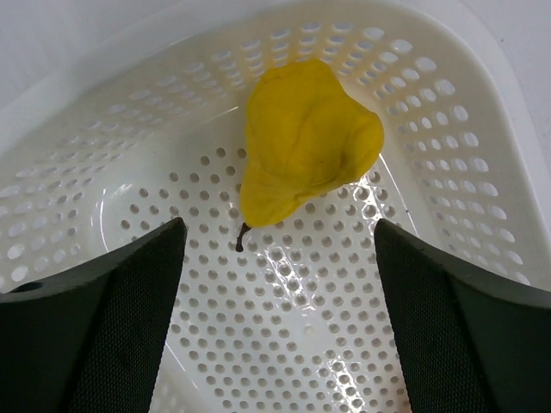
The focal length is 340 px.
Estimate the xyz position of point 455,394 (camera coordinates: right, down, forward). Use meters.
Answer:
(0.043, 0.050, 0.079)

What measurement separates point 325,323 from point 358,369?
0.159 ft

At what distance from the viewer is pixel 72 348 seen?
0.068m

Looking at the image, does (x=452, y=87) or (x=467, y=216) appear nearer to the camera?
(x=452, y=87)

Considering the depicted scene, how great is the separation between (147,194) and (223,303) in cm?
9.1

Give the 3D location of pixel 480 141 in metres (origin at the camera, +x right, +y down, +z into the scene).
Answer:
(0.082, -0.021, 0.134)

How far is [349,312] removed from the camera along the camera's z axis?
23.7cm

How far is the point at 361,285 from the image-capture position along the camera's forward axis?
0.232 metres

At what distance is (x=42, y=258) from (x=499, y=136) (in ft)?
0.731

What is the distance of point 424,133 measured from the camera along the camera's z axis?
171 millimetres

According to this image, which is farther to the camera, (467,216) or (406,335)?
(467,216)

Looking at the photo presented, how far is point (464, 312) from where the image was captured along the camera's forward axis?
7.5 cm

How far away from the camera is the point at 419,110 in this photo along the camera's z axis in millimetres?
163

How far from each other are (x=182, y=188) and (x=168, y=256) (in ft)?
0.316

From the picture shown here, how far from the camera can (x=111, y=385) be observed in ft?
0.268

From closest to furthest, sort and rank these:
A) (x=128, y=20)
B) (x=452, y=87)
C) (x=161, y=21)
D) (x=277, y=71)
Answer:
(x=161, y=21) < (x=452, y=87) < (x=277, y=71) < (x=128, y=20)

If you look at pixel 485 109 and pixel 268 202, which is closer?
pixel 485 109

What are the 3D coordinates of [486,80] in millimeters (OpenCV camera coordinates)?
(72, -39, 114)

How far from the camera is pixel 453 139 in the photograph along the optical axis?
0.495 ft

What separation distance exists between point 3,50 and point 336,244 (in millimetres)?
242

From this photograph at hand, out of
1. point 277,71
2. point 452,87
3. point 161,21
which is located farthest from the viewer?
point 277,71

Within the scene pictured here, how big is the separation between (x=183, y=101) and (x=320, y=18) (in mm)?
80

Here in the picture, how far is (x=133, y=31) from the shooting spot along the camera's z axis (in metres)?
0.106
